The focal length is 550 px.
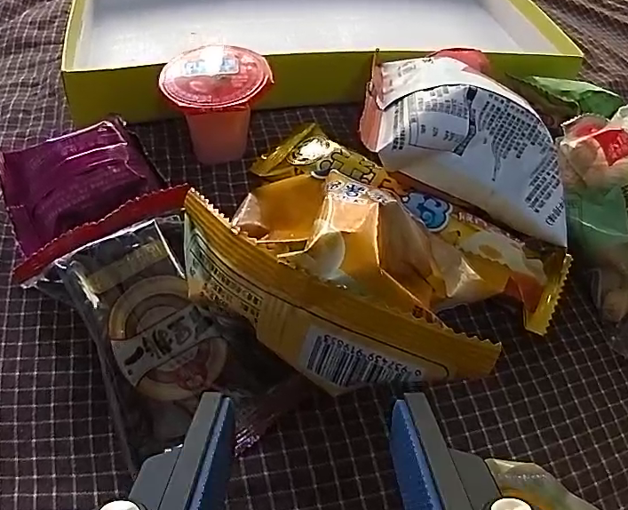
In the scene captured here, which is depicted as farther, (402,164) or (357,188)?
(402,164)

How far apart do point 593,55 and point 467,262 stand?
9.94 inches

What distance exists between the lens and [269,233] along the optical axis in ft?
0.563

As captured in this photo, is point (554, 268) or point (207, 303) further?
point (554, 268)

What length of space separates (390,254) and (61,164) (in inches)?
4.99

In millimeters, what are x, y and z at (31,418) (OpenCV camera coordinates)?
(-94, 54, 158)

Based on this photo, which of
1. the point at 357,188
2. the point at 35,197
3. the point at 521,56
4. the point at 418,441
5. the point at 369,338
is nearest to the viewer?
the point at 418,441

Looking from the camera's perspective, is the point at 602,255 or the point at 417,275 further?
the point at 602,255

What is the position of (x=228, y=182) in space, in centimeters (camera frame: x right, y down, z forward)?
(-3.7, -3.1, 23.3)

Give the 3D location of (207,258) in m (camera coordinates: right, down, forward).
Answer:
(-0.030, 0.001, 0.150)

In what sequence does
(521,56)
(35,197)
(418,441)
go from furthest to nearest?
(521,56) → (35,197) → (418,441)

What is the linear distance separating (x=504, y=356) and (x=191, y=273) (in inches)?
4.55

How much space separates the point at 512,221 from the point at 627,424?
90 millimetres

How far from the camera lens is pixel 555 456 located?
166mm

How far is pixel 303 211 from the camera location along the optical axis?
0.171 meters

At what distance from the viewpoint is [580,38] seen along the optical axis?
0.366 m

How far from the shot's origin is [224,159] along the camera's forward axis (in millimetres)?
237

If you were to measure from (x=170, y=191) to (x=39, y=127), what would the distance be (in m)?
0.115

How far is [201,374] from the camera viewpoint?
0.168 m

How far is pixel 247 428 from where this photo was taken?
6.44 inches

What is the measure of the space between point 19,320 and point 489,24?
346 millimetres

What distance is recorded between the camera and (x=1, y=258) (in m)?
0.195

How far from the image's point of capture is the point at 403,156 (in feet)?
0.601
